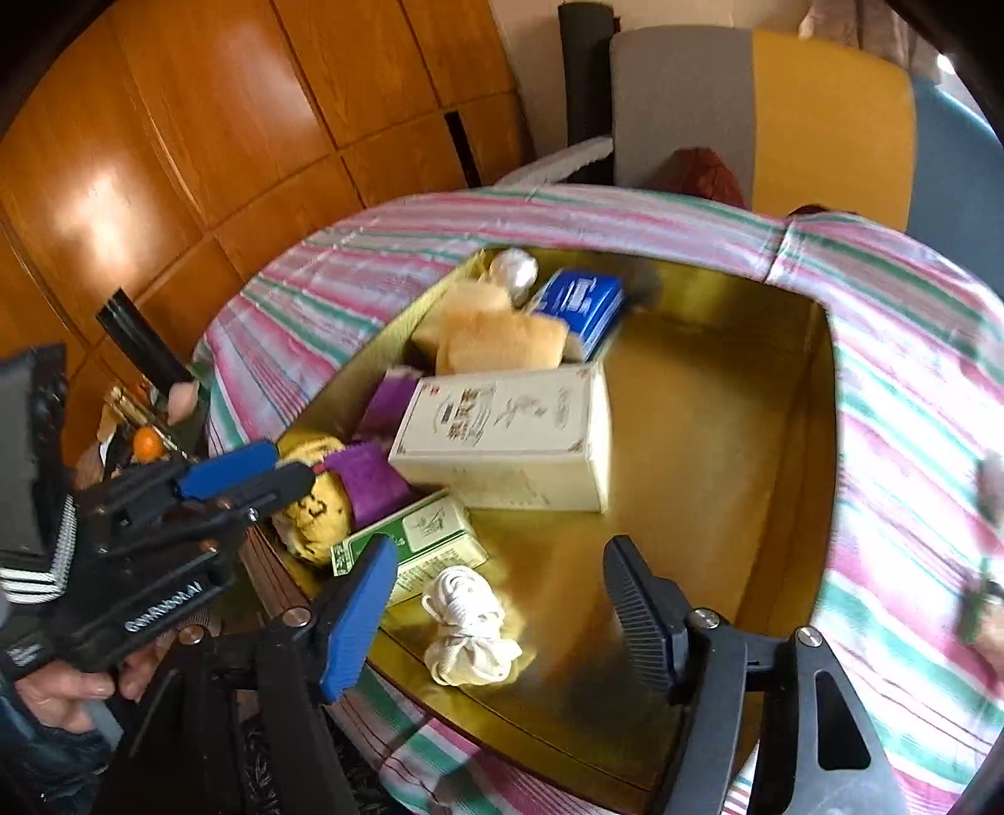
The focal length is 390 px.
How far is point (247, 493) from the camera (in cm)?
12.9
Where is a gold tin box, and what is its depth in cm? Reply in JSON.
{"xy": [710, 452], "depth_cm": 18.7}
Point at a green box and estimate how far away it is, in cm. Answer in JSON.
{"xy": [415, 533], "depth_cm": 16.7}
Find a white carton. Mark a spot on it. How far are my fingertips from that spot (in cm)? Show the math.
Where the fingertips would meet: at (502, 545), depth ≈ 12.9 cm
White carton: at (509, 436), depth ≈ 15.8 cm
Forward = object depth - fingertip depth = 15.8 - 12.9 = 2.9 cm
Right of the fingertips ≈ 0.3 cm
Down from the fingertips ≈ -3.7 cm
Distance = sqrt(forward^2 + right^2 + down^2) = sqrt(2.9^2 + 0.3^2 + (-3.7)^2) = 4.7 cm
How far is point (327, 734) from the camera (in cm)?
4.7
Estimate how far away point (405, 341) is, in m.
0.270
